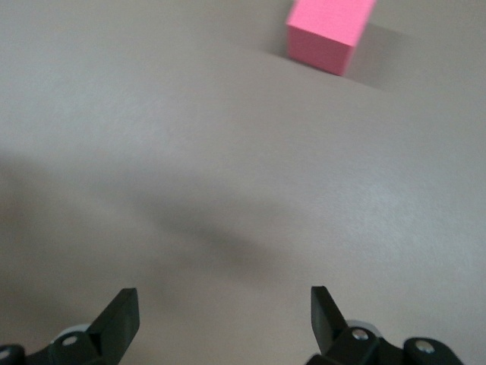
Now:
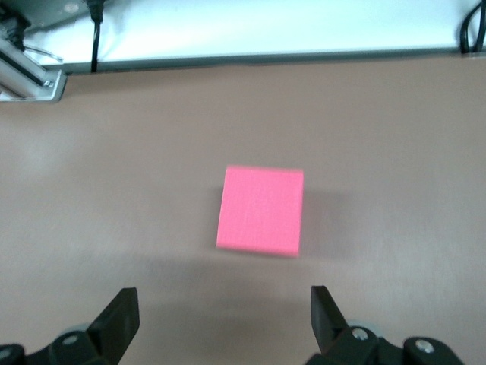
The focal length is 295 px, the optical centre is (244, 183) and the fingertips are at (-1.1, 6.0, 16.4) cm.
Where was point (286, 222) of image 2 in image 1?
[351, 17]
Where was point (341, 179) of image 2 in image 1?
[404, 21]
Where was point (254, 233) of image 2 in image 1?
[321, 20]
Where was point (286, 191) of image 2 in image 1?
out of view
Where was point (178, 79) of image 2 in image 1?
out of view
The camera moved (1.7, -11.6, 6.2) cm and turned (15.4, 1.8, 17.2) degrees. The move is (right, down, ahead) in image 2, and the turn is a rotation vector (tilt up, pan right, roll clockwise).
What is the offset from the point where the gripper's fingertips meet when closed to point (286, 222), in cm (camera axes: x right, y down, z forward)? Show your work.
Match in image 1: (351, 17)
Lens distortion: small
With the camera's turn undone = (351, 17) rotated by (-15.4, -1.8, -17.2) degrees = (293, 90)
Disparity in y = 90 − 222 = -132 px
Pixels from centre = 90 − 183 = -93 px
Depth = (focal length × move down − pixels from centre × move ahead) / disparity = (295 × (-11.6) − (-93) × 6.2) / (-132) = (-3422 − (-576.6)) / (-132) = -2845.4 / (-132) = 21.6 cm
Right of the camera = (x − centre x) × depth / focal length = (286 − 244) × 21.6 / 295 = 3.1 cm
Down from the camera = (y − centre y) × depth / focal length = (222 − 183) × 21.6 / 295 = 2.9 cm
Offset = (right, down, depth) − fingertips = (3.1, 2.9, 21.6) − (-1.1, 6.0, 16.4) = (4.2, -3.1, 5.2) cm
Is that point where the fingertips would close? no
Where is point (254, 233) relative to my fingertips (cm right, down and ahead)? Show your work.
Match in image 1: (321, 20)
Lens distortion: small
With the camera's turn undone = (321, 20) rotated by (-15.4, -1.8, -17.2) degrees = (269, 100)
Disparity in y = 100 − 233 = -133 px
Pixels from centre = 100 − 183 = -83 px
Depth = (focal length × move down − pixels from centre × move ahead) / disparity = (295 × (-11.6) − (-83) × 6.2) / (-133) = (-3422 − (-514.6)) / (-133) = -2907.4 / (-133) = 21.9 cm
Right of the camera = (x − centre x) × depth / focal length = (254 − 244) × 21.9 / 295 = 0.7 cm
Down from the camera = (y − centre y) × depth / focal length = (233 − 183) × 21.9 / 295 = 3.7 cm
Offset = (right, down, depth) − fingertips = (0.7, 3.7, 21.9) − (-1.1, 6.0, 16.4) = (1.8, -2.3, 5.5) cm
Is that point where the fingertips would close? no
